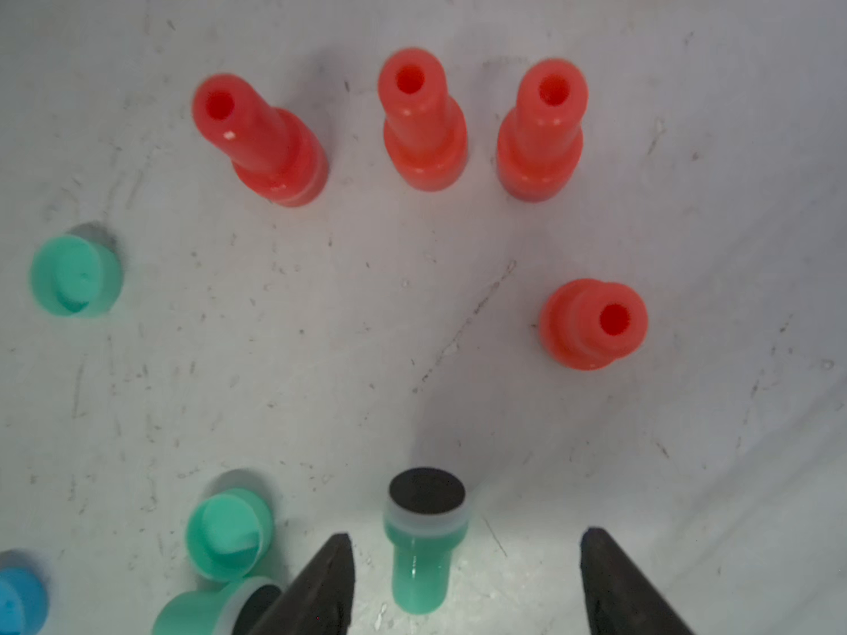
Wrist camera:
The TCP, moving up or down in the tool frame to center on the green cap seen at (74, 266), needs to go 47 mm up.
The TCP, moving up or down in the tool frame to center on the red cap seen at (424, 117), needs to go 90 mm up.
Laterally, the green cap seen at (74, 266) lies away from the gripper tips by 141 mm to the left.
The depth of the red cap seen at (424, 117) is 99 mm.
To be level with the green cap seen at (74, 266), the gripper must still advance 68 mm.
